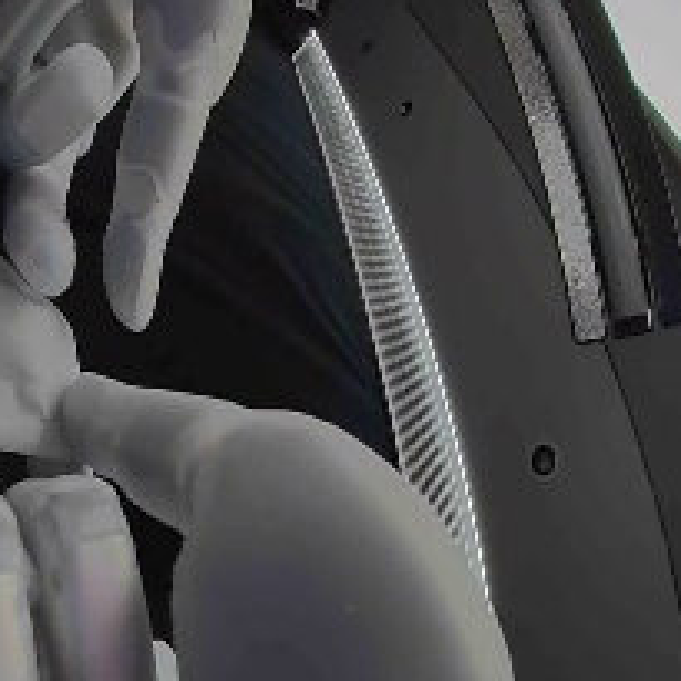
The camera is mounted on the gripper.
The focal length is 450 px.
Does the spot at (456, 88) appear closer to the camera than the spot at (310, 41) in this picture?
Yes

What's the range from the camera to the spot at (240, 387)?
~1.02 metres

Which of these two is further from the camera: the spot at (347, 340), the spot at (463, 84)?
The spot at (463, 84)

Distance from the spot at (310, 41) to the spot at (347, 340)?
~1.93 metres

please estimate depth for the spot at (413, 147)
~2.03 metres

what is distance of the spot at (280, 327) to the camera
~1.27 metres

How distant is the spot at (413, 147) from the spot at (240, 387)?
~1.39 metres

